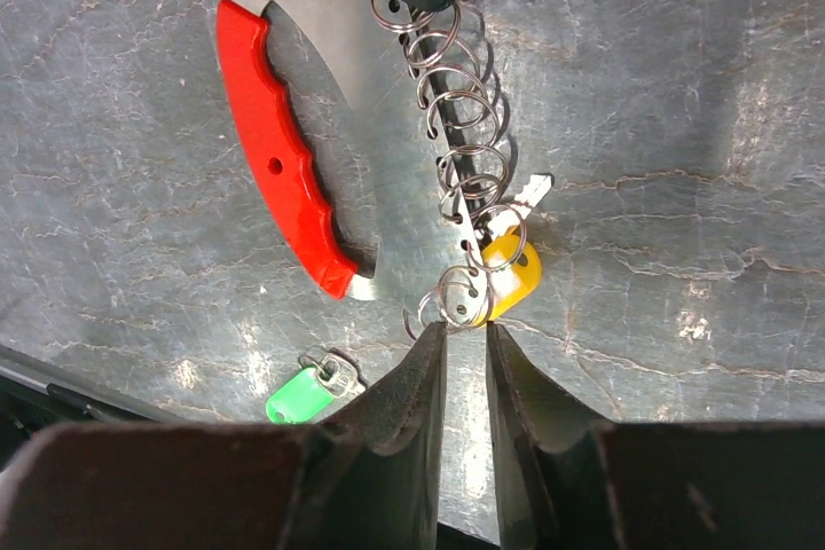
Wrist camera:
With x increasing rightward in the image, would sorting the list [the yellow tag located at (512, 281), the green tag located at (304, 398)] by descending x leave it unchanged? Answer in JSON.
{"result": "yes"}
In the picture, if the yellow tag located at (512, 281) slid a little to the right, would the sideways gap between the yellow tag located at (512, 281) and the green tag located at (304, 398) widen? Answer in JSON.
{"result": "yes"}
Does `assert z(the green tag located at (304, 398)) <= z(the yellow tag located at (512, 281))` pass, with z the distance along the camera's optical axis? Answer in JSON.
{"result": "no"}
